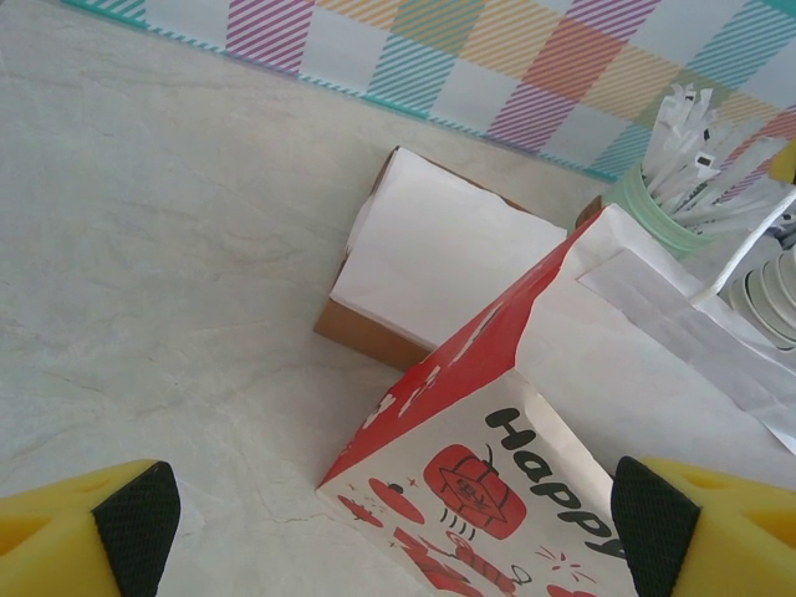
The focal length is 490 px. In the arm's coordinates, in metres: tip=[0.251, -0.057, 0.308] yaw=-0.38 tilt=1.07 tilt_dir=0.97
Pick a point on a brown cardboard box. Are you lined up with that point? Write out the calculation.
Brown cardboard box: pixel (338, 323)
Going straight down, the gripper lands at: (232, 575)
Gap right in the image: about 0.053 m
Gap up in the image: about 0.183 m
Image right, in the arm's axes = (cos(yaw), sin(yaw)) = (cos(-0.38), sin(-0.38)) = (0.929, -0.371)
Image up, in the arm's axes = (-sin(yaw), cos(yaw)) = (0.371, 0.929)
Move = gap right * image right + gap up * image up = 0.053 * (0.929, -0.371) + 0.183 * (0.371, 0.929) = (0.117, 0.150) m
Goal = tip + move = (0.251, -0.057) + (0.117, 0.150) = (0.368, 0.093) m
Distance to move = sqrt(0.117^2 + 0.150^2) = 0.190 m
Lined up (within 0.02 m)? 0.190 >= 0.02, so no
